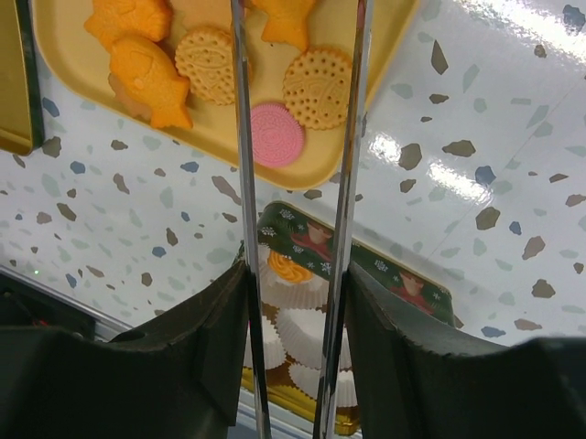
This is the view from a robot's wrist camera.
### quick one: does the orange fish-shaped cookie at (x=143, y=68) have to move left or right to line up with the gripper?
right

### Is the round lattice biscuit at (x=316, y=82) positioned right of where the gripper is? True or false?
true

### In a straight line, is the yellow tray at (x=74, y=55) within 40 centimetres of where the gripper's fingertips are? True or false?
true

